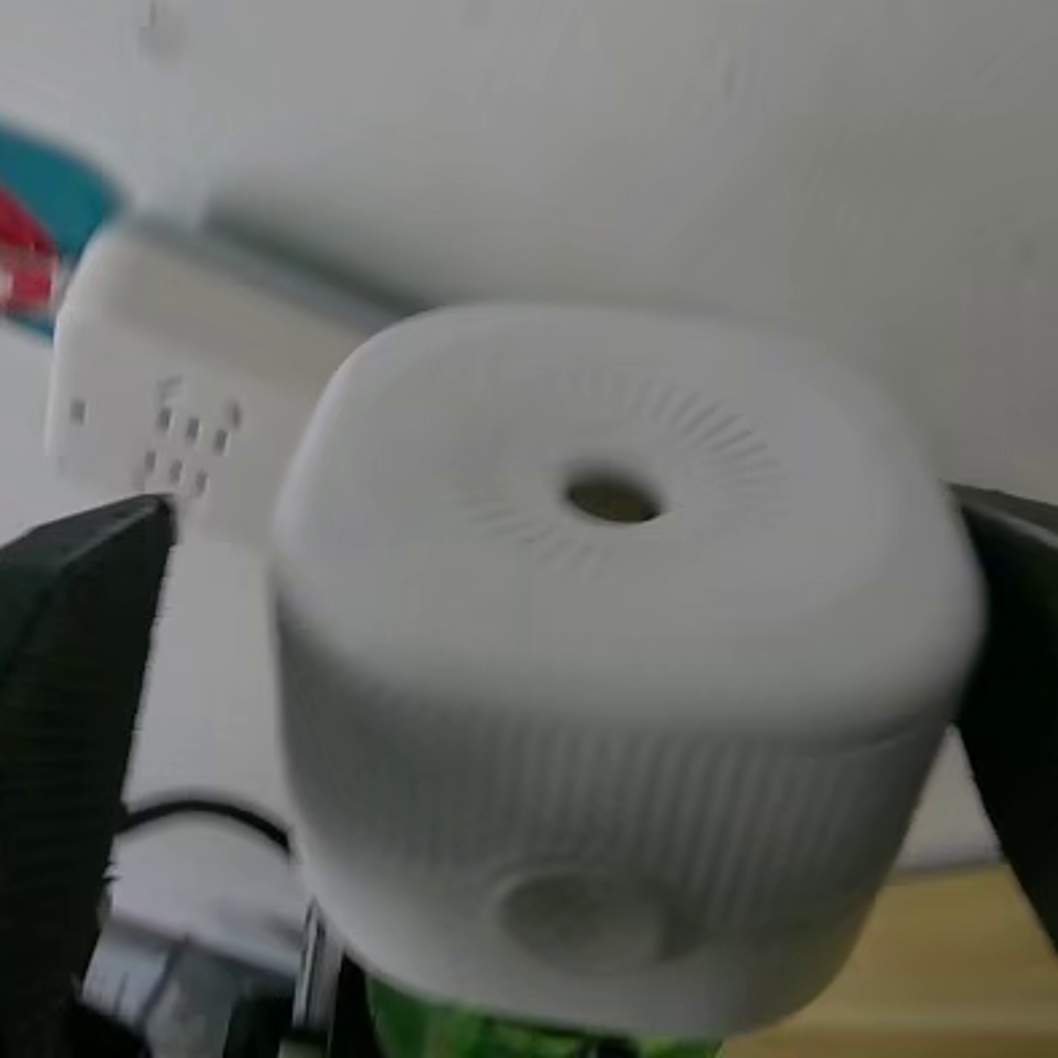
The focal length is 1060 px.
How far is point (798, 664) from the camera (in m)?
0.074
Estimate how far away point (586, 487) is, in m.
0.094
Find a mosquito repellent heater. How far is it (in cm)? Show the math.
Position in the image: (627, 575)
Endpoints: (280, 671), (965, 671)
Size in the image = 965 - 280 = 685 px
Actual size: about 5.2 cm
Distance = focal length * actual size / size in the image = 1060 * 5.2 / 685 = 8.0 cm
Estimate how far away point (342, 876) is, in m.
0.088
